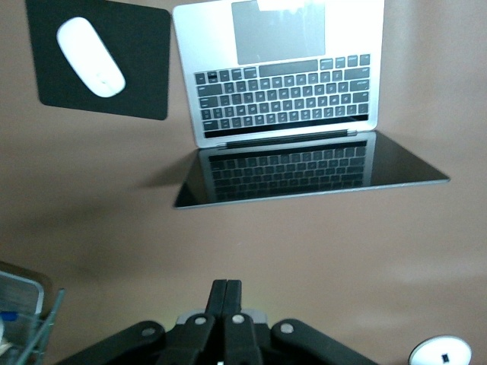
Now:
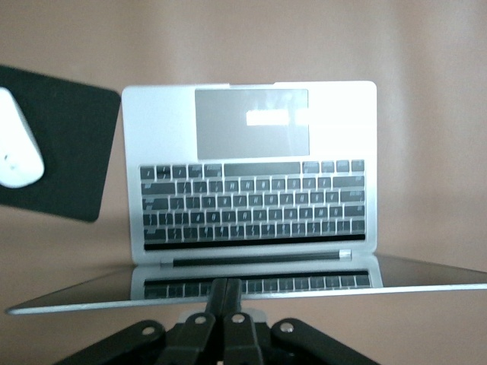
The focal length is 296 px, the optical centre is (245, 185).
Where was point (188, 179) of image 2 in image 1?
[231, 81]
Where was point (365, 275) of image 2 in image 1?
[364, 146]
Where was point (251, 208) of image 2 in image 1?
[280, 100]
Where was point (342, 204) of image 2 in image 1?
[351, 92]
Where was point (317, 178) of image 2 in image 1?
[331, 72]
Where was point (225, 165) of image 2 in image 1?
[259, 67]
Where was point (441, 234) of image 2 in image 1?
[429, 111]
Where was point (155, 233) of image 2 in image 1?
[211, 124]
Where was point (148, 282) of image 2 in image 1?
[212, 158]
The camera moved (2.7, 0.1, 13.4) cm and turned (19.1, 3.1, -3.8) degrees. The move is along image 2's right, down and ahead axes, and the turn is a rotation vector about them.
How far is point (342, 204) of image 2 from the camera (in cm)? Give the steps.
Match in image 1: (351, 92)
Lens distortion: small
With the camera's turn undone = (351, 92) rotated by (-19.1, -3.1, 3.8) degrees = (332, 200)
Parallax in x = 332 - 342 = -10 px
Pixels from centre = 332 - 245 = 87 px
Depth = (focal length * move right - pixels from centre * move ahead) / parallax = (296 * 2.7 - 87 * 13.4) / (-10) = (799.2 - 1165.8) / (-10) = -366.6 / (-10) = 36.7 cm
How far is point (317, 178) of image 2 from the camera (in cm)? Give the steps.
Match in image 1: (331, 72)
Lens distortion: small
With the camera's turn undone = (331, 72) rotated by (-19.1, -3.1, 3.8) degrees = (313, 181)
Parallax in x = 313 - 317 = -4 px, too small to triangulate
Estimated depth: about 36.1 cm
